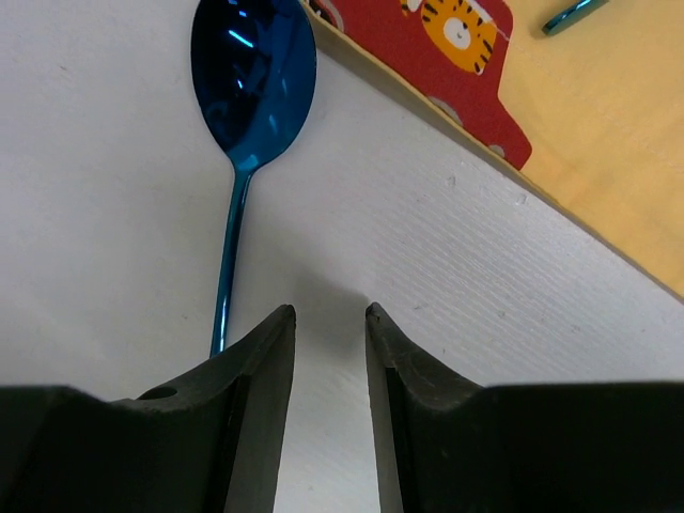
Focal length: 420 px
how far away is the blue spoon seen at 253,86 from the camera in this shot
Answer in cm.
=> 13.0cm
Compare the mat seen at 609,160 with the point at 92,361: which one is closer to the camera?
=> the mat seen at 609,160
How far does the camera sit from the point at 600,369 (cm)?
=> 15.1cm
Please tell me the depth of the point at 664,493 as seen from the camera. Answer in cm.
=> 2.8cm
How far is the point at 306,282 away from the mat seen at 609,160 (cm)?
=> 10.9cm
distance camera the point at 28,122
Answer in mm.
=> 148mm
